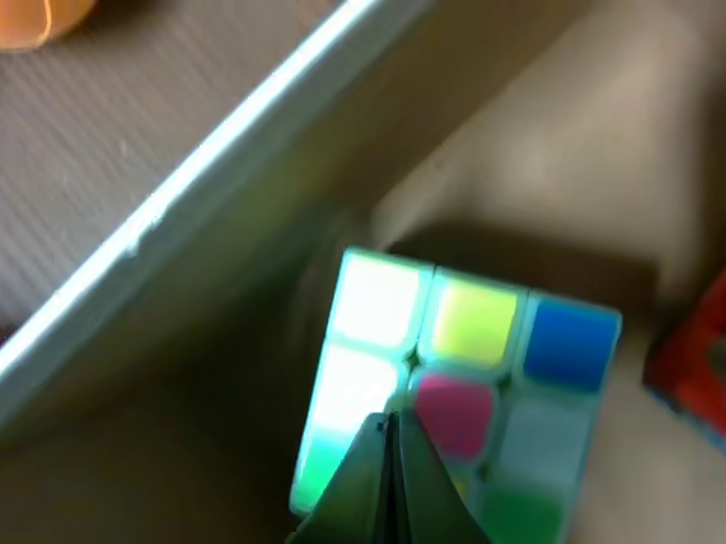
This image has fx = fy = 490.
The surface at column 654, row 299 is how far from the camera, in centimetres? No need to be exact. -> 14 centimetres.
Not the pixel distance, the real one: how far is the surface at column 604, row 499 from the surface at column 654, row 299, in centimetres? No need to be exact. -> 6 centimetres.
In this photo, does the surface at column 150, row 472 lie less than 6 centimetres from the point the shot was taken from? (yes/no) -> No.
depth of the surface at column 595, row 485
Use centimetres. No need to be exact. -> 15 centimetres.
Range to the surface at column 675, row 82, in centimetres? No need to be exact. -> 14 centimetres.
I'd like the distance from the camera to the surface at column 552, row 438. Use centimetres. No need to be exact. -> 9 centimetres.
